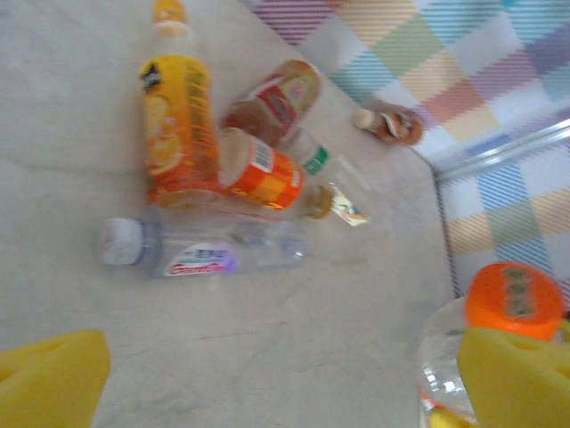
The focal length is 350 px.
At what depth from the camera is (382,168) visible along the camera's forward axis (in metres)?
0.646

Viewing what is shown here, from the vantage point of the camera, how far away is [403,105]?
67.6 cm

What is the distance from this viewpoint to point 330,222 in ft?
1.563

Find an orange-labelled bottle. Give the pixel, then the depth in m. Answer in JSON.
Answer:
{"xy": [264, 175], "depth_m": 0.325}

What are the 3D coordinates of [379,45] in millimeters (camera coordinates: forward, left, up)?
(556, -160, 272)

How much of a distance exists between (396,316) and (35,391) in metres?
0.521

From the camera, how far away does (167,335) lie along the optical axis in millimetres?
273

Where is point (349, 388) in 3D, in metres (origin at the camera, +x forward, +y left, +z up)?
(0.400, -0.080, -0.199)

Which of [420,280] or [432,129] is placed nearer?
[420,280]

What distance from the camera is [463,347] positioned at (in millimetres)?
92

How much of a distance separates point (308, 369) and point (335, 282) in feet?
0.381

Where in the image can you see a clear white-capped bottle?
(205, 251)

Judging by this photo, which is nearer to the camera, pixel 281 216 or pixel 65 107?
pixel 65 107

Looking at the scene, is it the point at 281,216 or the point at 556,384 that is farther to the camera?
the point at 281,216

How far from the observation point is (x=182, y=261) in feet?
0.815

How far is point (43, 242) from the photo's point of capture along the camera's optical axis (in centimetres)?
23.4

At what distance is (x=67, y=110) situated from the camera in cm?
27.2

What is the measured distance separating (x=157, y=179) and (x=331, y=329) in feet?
0.874
